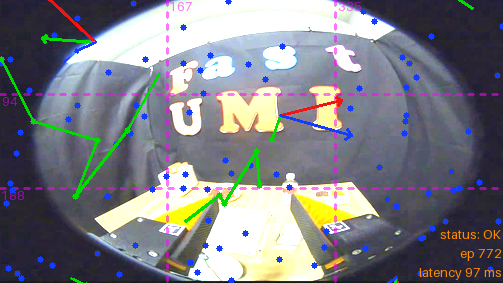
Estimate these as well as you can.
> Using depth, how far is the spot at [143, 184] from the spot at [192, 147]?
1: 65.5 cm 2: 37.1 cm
1
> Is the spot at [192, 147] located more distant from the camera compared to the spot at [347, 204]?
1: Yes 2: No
1
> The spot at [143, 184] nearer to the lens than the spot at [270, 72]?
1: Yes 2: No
2
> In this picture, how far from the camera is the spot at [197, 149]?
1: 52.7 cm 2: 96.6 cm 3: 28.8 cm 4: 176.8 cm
2
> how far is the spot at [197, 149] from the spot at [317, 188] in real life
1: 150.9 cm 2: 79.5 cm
2
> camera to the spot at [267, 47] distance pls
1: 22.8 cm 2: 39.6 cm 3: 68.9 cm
3
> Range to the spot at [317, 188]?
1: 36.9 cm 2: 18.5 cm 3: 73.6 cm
3
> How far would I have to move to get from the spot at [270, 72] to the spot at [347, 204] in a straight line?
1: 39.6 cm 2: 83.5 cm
2
